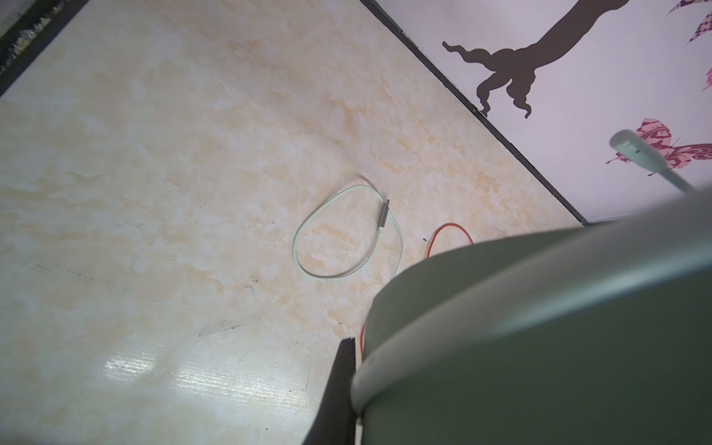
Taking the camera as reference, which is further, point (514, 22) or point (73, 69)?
point (514, 22)

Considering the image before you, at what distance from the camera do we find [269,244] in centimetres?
34.3

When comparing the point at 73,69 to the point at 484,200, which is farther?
the point at 484,200

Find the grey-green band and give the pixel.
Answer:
(540, 327)

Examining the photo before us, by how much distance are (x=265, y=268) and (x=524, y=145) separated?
0.660m

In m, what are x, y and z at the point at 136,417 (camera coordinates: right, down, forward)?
(-0.244, 0.211, 0.272)

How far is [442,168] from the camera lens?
49.6 cm

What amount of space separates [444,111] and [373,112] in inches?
6.69

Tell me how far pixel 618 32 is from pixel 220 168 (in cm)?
61.3

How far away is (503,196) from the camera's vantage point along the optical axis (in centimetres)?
57.8

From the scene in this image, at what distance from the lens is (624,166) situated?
584 millimetres

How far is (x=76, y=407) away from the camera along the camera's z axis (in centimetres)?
25.3

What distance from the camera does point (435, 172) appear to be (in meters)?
0.488

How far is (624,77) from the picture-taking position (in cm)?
42.8

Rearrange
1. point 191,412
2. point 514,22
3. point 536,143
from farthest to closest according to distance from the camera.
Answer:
point 536,143
point 514,22
point 191,412

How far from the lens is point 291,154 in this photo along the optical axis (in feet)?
1.193

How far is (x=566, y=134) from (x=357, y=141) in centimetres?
50.1

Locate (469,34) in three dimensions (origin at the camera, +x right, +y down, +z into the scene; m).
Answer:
(0.203, -0.306, 0.461)
